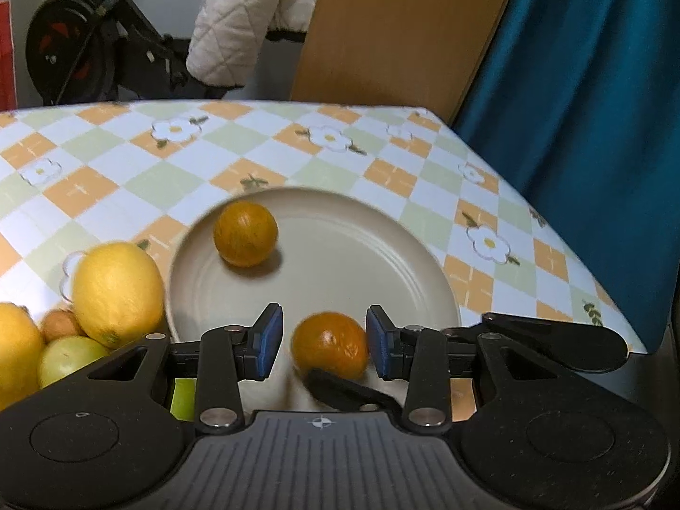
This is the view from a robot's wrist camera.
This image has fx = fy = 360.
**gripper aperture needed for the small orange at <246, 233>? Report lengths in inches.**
roughly 1.7 inches

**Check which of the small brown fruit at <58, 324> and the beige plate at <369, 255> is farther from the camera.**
the beige plate

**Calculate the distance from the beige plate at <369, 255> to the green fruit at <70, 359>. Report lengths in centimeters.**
roughly 22.0 centimeters

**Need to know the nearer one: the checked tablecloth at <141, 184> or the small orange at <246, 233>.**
the small orange

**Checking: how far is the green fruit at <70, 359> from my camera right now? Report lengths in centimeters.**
roughly 12.6 centimeters

